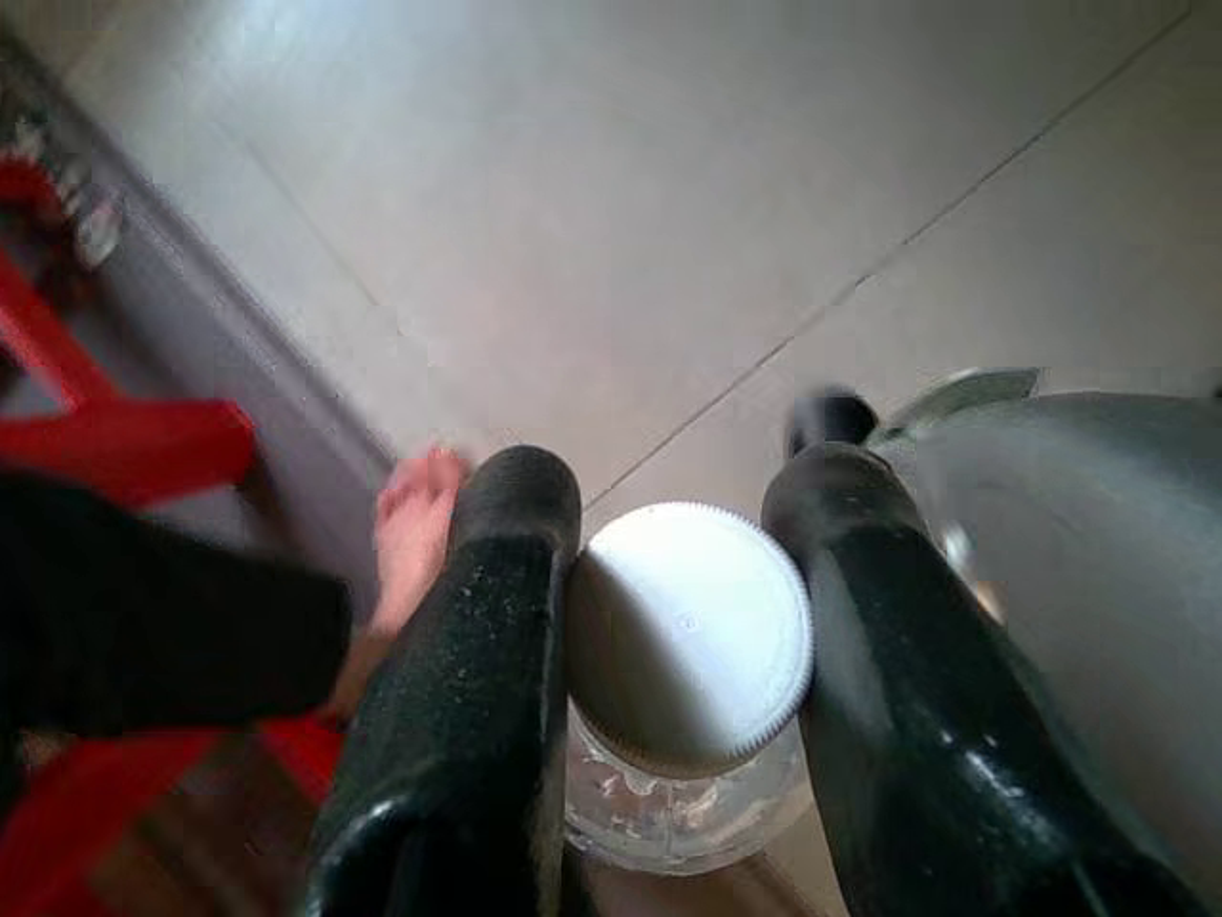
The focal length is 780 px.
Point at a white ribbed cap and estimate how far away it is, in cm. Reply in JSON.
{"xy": [690, 635], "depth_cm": 7.8}
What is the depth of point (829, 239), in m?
0.59
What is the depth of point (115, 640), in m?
0.36
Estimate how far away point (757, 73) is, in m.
0.58
